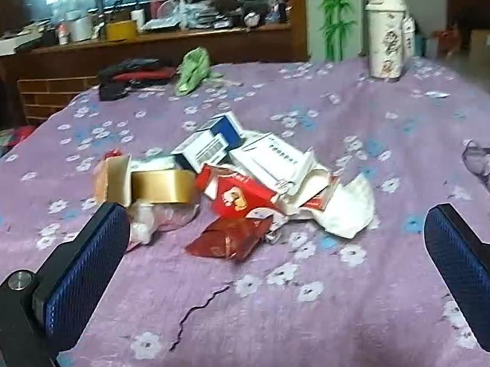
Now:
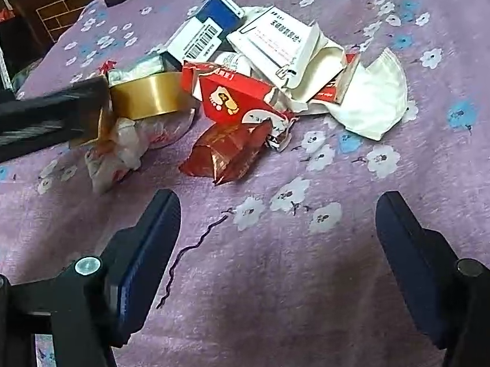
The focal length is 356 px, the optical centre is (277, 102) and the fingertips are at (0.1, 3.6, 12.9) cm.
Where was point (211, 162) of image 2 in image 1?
[222, 243]
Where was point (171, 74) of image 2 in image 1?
[184, 172]
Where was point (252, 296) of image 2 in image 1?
[254, 343]
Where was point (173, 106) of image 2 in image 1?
[185, 198]
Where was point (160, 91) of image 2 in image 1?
[176, 184]
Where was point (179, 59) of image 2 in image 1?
[192, 161]
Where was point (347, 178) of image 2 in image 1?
[326, 265]
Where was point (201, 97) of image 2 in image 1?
[215, 193]
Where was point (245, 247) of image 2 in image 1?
[246, 309]
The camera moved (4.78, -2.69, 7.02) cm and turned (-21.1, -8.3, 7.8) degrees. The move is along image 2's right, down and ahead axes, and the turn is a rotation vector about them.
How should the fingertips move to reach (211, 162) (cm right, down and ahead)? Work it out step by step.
Match in image 1: (222, 243)
Lens distortion: large, but it mostly cancels out here
Without the rotation = (222, 243) rotated by (21.1, 8.3, -7.8) degrees = (286, 107)
Shift in x = 286 - 211 = 75 px
Pixels from centre = 286 - 277 = 9 px
Depth = (focal length * move right - pixels from centre * move ahead) / shift = (356 * 4.78 - 9 * 7.02) / 75 = (1701.68 - 63.18) / 75 = 1638.5 / 75 = 21.8 cm
Right of the camera ≈ -4.2 cm
Down from the camera ≈ 3.8 cm
From the fingertips = (right, down, depth) - fingertips = (-4.2, 3.8, 21.8) - (0.1, 3.6, 12.9) = (-4.3, 0.2, 8.9) cm
Between the fingers? no
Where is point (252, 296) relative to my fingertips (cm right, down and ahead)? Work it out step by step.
Match in image 1: (254, 343)
Lens distortion: too large to triangulate
Depth ≈ 17.5 cm
Right of the camera ≈ -1.3 cm
Down from the camera ≈ 10.7 cm
From the fingertips = (right, down, depth) - fingertips = (-1.3, 10.7, 17.5) - (0.1, 3.6, 12.9) = (-1.4, 7.1, 4.6) cm
Between the fingers? no
